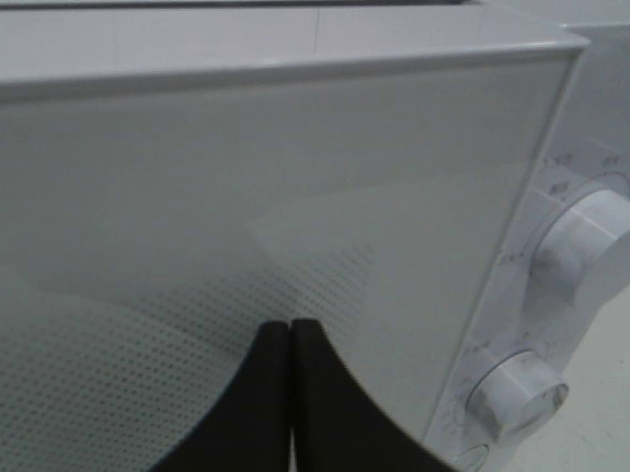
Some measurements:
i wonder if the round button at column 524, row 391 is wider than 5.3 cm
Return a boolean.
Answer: False
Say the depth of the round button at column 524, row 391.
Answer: 201 mm.
